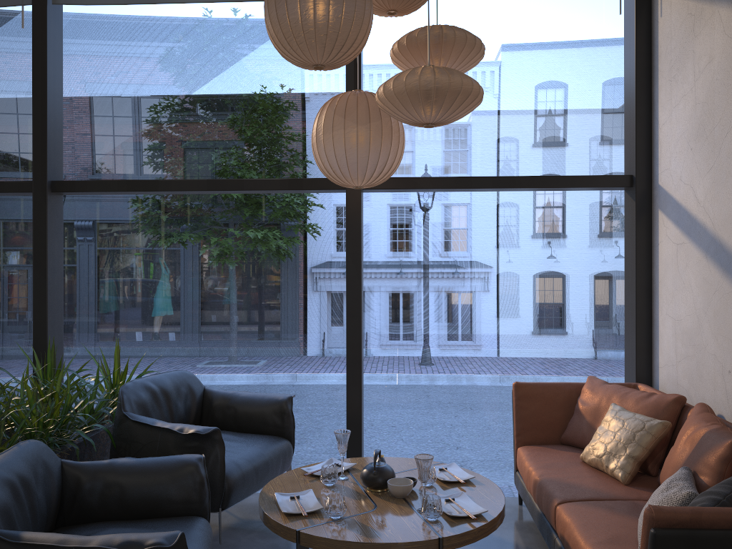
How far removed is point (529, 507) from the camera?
11.2 feet

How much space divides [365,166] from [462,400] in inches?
76.1

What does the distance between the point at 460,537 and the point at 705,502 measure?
2.90 ft

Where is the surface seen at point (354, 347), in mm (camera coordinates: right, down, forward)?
(-71, 464, 4055)

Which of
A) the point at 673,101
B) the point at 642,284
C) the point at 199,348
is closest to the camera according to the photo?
the point at 673,101

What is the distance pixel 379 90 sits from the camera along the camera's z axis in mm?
2684

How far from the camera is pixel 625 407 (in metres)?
3.41

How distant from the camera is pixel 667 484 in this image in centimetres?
235

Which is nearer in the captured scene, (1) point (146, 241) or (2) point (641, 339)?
(2) point (641, 339)

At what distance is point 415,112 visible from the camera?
8.69 feet

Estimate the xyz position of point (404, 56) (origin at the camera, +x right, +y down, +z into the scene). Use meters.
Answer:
(0.19, -1.05, 3.04)

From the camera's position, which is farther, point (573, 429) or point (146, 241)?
point (146, 241)

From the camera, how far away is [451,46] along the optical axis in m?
2.94

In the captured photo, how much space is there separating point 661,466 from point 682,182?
1.55 metres

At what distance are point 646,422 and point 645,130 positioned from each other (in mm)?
1860

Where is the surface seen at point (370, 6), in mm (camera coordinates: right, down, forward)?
(19, -1122, 2656)

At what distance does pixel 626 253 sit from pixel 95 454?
343 cm

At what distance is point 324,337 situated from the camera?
4.27 meters

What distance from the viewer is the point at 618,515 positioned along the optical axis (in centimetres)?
265

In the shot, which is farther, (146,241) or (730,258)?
(146,241)

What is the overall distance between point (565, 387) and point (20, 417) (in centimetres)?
301

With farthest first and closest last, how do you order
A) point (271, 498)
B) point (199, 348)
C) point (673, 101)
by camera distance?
point (199, 348) → point (673, 101) → point (271, 498)

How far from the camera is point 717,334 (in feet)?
10.3
